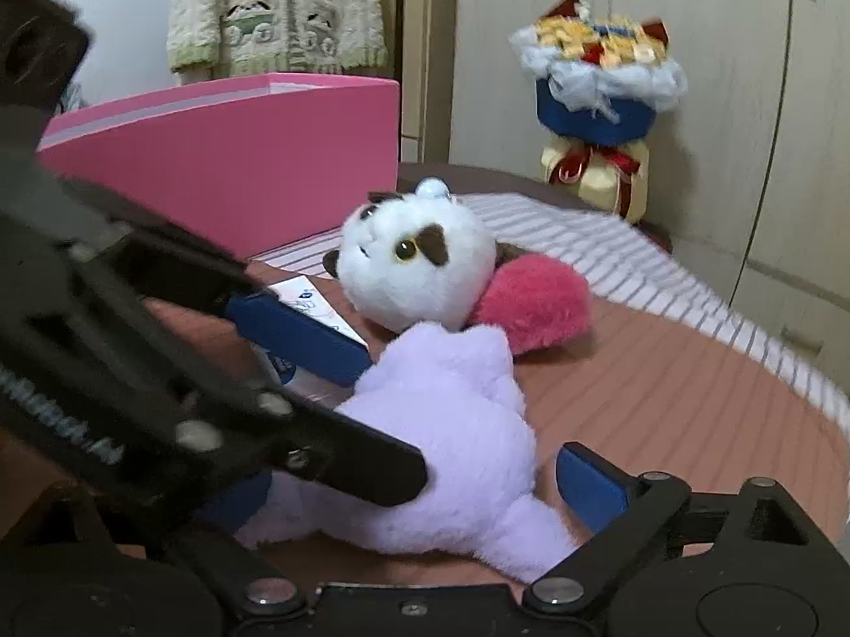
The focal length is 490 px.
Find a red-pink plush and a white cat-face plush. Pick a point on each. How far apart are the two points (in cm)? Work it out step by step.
Red-pink plush: at (535, 296), depth ≈ 21.3 cm
White cat-face plush: at (415, 258), depth ≈ 19.8 cm
Difference in the image plane ≈ 5.6 cm
Depth difference = 21.3 − 19.8 = 1.5 cm
Distance = √(difference in the image plane² + depth difference²) = √(5.6² + 1.5²) = 5.8 cm
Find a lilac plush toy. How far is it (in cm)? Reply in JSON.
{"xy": [440, 390], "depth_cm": 14.2}
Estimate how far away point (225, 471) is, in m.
0.079
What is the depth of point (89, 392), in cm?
6.2
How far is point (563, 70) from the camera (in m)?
0.584
